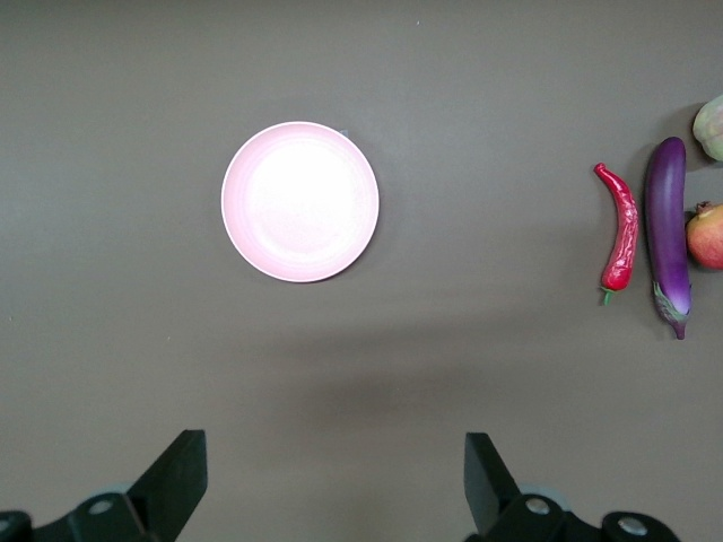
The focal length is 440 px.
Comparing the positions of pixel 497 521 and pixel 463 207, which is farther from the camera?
pixel 463 207

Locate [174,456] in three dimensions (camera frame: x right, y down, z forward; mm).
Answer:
(-56, 53, 129)

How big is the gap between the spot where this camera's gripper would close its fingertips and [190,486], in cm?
5.3

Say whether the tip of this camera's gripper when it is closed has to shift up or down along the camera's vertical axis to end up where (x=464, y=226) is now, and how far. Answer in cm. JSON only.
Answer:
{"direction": "up", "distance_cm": 12.6}

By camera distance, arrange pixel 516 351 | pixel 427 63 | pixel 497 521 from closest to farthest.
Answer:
pixel 497 521
pixel 427 63
pixel 516 351

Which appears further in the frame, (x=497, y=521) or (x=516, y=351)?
(x=516, y=351)

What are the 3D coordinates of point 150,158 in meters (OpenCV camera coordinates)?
(-0.280, -0.153, 0.568)

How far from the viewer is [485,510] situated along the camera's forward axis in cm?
12.3

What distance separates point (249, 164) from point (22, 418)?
0.489 metres

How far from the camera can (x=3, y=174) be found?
578 mm

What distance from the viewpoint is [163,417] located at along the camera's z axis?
0.610 metres

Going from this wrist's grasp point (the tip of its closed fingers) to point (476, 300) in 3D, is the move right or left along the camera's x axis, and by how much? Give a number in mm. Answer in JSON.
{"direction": "right", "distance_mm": 156}

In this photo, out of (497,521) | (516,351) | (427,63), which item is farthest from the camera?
(516,351)

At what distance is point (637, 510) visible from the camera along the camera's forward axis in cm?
59.7

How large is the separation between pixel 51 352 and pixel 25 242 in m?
0.156

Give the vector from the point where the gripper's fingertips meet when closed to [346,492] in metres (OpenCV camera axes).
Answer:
(-0.016, 0.242, 0.447)

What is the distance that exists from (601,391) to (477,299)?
210mm

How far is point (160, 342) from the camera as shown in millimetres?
598

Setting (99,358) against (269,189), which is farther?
(99,358)

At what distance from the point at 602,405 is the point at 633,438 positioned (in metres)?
0.063

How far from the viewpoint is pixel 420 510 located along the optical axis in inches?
23.99

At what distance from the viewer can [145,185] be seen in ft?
1.879

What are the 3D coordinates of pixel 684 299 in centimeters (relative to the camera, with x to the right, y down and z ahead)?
(39.8, 3.0, 54.1)

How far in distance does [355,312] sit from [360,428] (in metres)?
0.162

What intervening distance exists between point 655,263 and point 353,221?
386 mm

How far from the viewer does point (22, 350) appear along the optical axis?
0.607 m

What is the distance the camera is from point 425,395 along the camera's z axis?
59.1 cm
